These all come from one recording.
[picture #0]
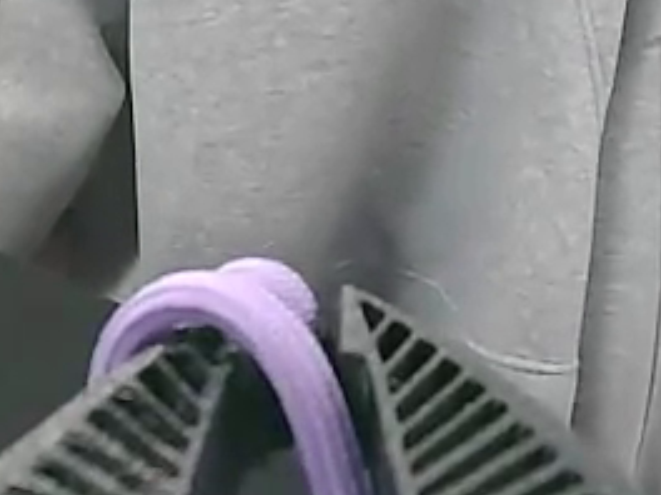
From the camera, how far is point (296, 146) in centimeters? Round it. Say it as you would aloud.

fifty-six centimetres

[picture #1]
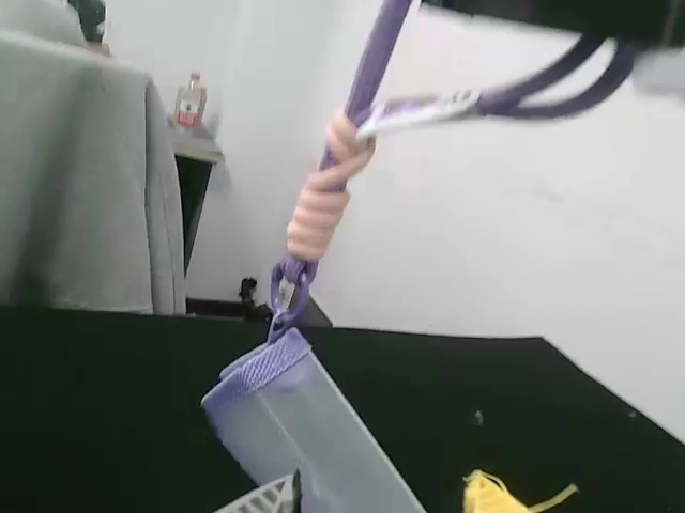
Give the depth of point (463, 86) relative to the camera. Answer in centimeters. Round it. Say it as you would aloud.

eighty-eight centimetres

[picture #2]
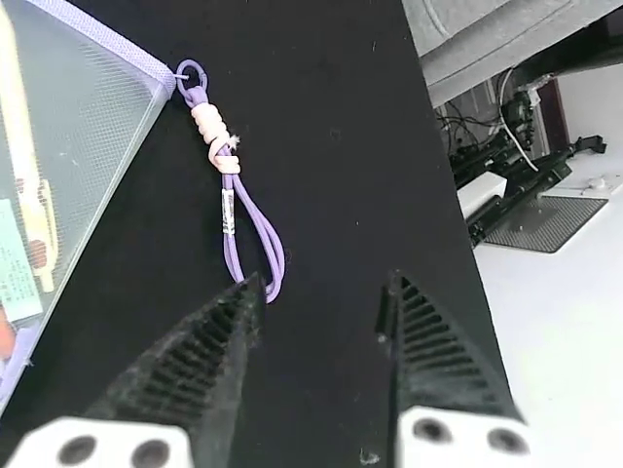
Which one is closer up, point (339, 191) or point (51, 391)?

point (51, 391)

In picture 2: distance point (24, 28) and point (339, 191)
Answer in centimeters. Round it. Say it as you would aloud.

twenty-two centimetres

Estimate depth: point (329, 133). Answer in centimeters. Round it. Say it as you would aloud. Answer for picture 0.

fifty-six centimetres

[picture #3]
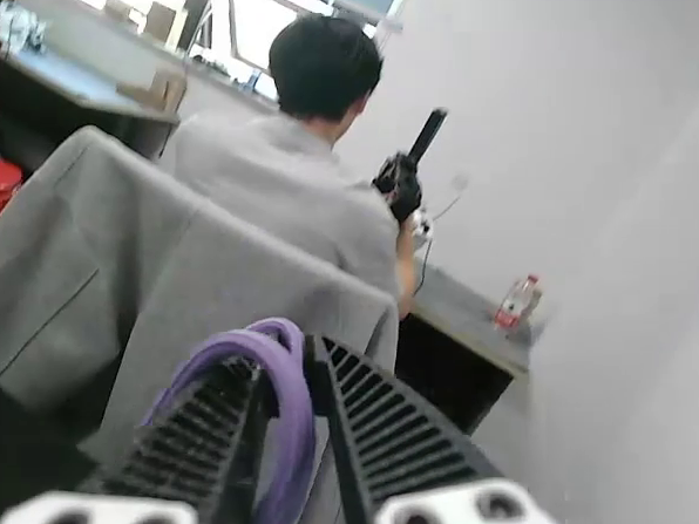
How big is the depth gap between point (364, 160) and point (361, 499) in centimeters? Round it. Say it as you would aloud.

one hundred seventy-two centimetres

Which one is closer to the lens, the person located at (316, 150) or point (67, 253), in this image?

point (67, 253)

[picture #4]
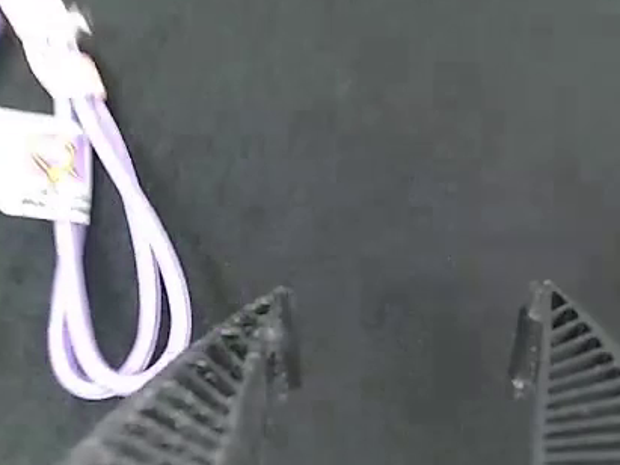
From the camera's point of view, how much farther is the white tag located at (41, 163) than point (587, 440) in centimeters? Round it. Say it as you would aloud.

eleven centimetres

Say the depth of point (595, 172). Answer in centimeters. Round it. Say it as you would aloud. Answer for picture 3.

one hundred sixty-four centimetres

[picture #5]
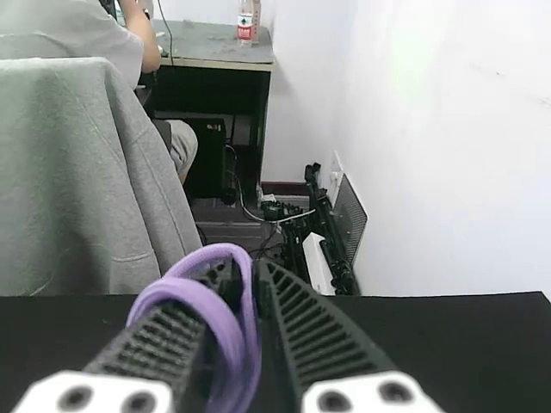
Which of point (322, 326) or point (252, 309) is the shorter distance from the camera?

point (322, 326)

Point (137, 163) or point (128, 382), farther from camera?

point (137, 163)

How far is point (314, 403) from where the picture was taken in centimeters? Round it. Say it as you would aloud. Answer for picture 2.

thirty-four centimetres

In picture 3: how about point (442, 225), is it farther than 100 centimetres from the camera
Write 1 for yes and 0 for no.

1

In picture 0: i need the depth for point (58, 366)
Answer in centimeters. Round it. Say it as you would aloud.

forty-nine centimetres

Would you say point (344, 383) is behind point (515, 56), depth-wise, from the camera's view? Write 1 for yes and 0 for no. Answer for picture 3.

0

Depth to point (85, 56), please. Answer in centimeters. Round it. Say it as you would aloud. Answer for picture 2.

twenty-four centimetres

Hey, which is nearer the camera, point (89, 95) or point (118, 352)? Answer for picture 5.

point (118, 352)

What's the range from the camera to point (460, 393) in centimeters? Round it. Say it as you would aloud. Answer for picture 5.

forty-one centimetres

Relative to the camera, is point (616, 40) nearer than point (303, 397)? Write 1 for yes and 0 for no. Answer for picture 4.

0

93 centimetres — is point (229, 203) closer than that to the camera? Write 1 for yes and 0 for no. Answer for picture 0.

1

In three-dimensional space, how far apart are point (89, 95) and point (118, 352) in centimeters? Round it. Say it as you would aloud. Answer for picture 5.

forty-seven centimetres

